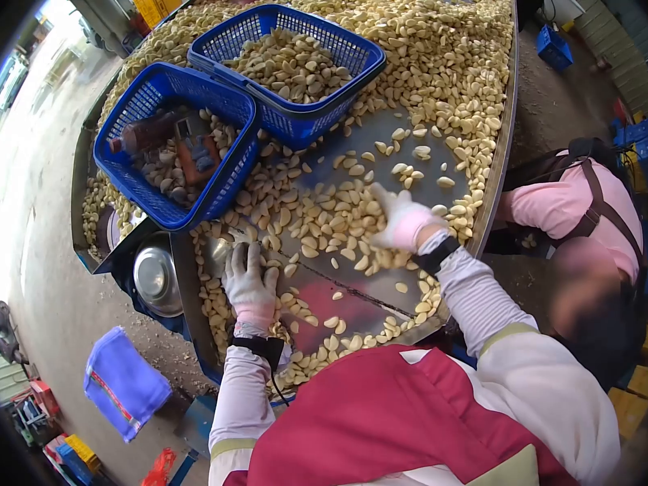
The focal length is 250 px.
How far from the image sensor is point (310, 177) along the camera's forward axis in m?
0.488

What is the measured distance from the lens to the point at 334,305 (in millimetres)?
485

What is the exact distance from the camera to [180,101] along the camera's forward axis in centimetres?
43.7

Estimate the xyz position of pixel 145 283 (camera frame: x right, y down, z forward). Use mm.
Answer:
(-400, 90, 442)

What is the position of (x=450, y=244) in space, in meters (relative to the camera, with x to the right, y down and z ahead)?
(0.183, 0.003, 0.326)

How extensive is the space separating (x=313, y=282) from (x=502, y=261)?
1436mm

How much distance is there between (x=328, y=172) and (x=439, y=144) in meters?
0.262

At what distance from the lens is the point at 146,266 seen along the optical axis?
438 millimetres

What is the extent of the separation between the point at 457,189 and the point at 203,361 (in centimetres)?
66.7

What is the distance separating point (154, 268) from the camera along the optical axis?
0.439 metres

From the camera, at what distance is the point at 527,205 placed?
38.7 cm

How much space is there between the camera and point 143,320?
1.267 metres

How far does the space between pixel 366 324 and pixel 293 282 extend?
18.1 centimetres

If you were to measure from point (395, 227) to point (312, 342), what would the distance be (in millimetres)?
287

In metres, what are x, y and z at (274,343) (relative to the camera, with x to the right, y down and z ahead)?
(-0.100, 0.200, 0.462)

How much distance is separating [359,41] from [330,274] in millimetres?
457

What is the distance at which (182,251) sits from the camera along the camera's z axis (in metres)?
0.439

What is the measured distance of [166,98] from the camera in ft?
1.362
